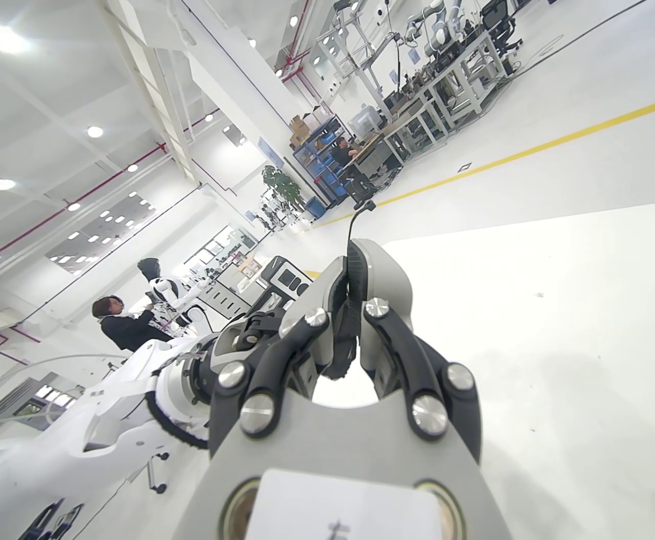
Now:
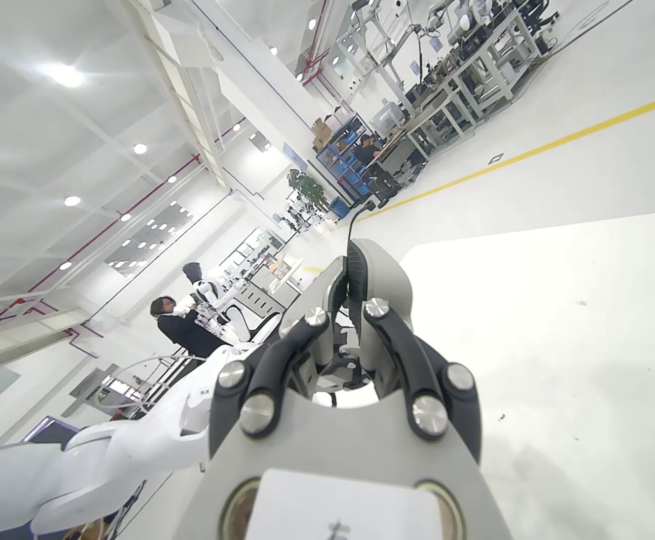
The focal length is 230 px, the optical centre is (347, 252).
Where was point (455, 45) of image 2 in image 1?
[431, 57]
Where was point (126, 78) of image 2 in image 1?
[83, 54]
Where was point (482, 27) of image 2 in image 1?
[456, 43]
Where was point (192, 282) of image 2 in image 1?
[149, 279]
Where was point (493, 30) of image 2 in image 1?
[466, 47]
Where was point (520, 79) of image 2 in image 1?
[488, 96]
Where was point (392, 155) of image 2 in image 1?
[369, 158]
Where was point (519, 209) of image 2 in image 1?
[484, 215]
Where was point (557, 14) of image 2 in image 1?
[521, 41]
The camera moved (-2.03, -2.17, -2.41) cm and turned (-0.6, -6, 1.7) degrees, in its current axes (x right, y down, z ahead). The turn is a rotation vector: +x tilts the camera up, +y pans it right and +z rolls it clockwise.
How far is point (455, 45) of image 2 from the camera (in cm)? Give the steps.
In image 1: (431, 57)
Lens distortion: small
Without the rotation = (431, 57) rotated by (0.6, 6, -1.7) degrees = (454, 41)
Shift in y = 41 - 45 = -4 px, too small to triangulate
Depth ≈ 308.5 cm
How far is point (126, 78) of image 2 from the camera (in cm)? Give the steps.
In image 1: (83, 54)
Lens distortion: small
Without the rotation = (83, 54) rotated by (0.6, 6, -1.7) degrees = (126, 78)
Shift in x = 126 - 126 = 0 px, too small to triangulate
Depth ≈ 411.1 cm
